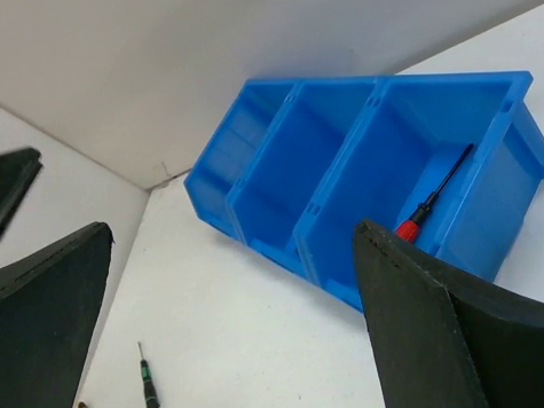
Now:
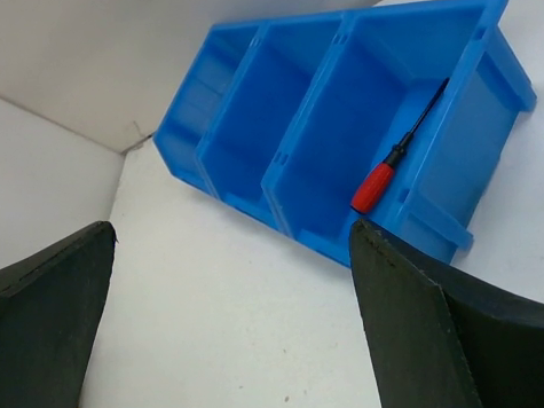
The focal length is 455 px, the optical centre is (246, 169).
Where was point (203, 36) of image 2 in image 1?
[238, 88]
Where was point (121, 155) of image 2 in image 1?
[146, 192]
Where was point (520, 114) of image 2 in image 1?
[542, 182]
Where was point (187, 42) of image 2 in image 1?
[222, 94]
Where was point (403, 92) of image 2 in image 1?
[429, 154]
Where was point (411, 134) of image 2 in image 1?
[437, 194]
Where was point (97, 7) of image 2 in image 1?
[143, 56]
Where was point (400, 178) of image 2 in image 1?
[427, 234]
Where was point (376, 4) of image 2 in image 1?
[403, 70]
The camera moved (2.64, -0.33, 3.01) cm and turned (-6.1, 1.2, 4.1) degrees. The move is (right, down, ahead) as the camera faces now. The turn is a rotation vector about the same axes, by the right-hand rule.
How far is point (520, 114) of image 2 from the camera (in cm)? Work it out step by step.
Match in image 1: (542, 182)
Lens distortion: small
Corrected for the turn = (542, 182) rotated by (6.1, -1.2, -4.1) degrees = (529, 113)
Disparity in x = 529 - 520 = 9 px, too small to triangulate
Estimated depth ≈ 39.4 cm
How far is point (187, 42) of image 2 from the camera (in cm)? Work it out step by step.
Match in image 1: (222, 94)
Lens distortion: small
Corrected for the turn = (222, 94) rotated by (6.1, -1.2, -4.1) degrees = (205, 45)
Disparity in x = 205 - 187 = 18 px
Pixels from centre = 205 - 246 = -41 px
Depth = (focal length × move right - pixels from centre × move ahead) / disparity = (455 × 2.64 - (-41) × 3.01) / 18 = (1201.2 - (-123.41)) / 18 = 1324.61 / 18 = 73.6 cm
